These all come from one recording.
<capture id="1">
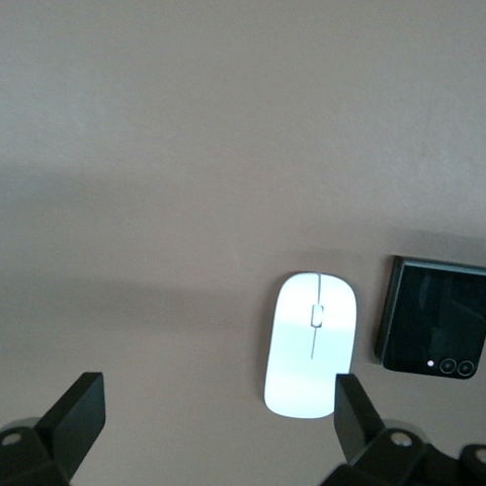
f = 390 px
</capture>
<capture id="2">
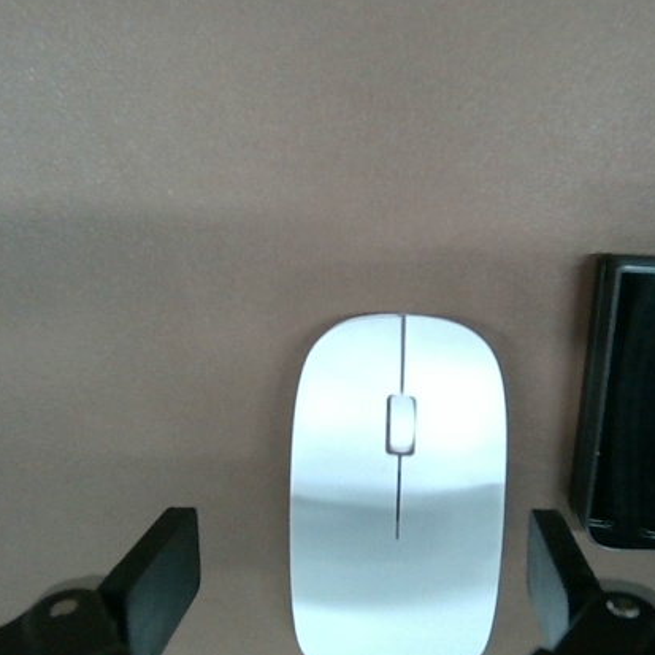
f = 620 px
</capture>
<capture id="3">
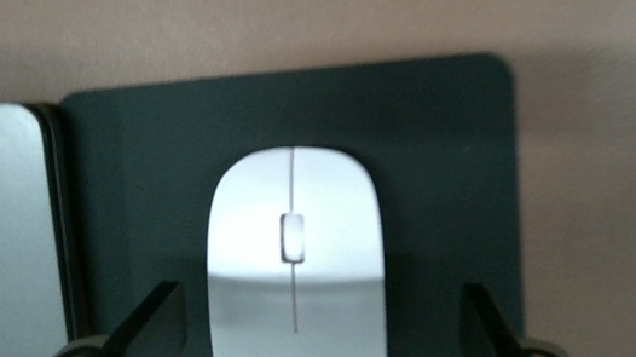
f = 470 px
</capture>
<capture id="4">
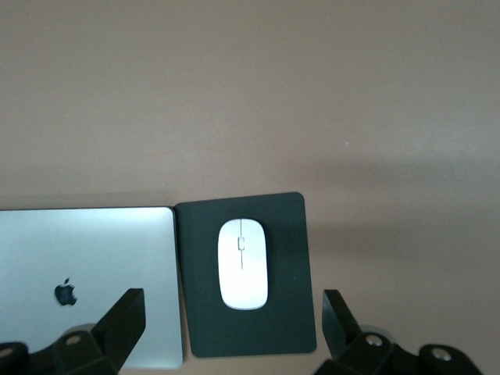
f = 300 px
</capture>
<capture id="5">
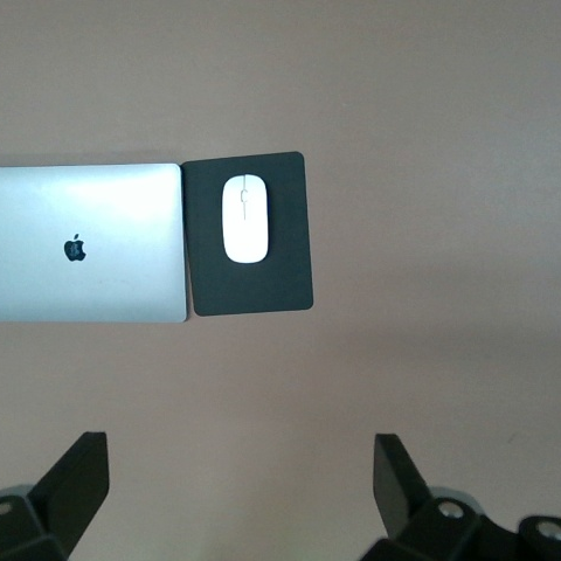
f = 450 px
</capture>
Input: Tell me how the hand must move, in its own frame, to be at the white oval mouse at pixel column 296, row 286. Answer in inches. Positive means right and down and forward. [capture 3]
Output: (-0.3, -0.5, -0.4)
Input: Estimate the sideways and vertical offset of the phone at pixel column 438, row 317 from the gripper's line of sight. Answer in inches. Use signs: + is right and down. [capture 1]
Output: (5.8, -0.1)
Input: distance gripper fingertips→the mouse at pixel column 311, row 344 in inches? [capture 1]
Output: 4.7
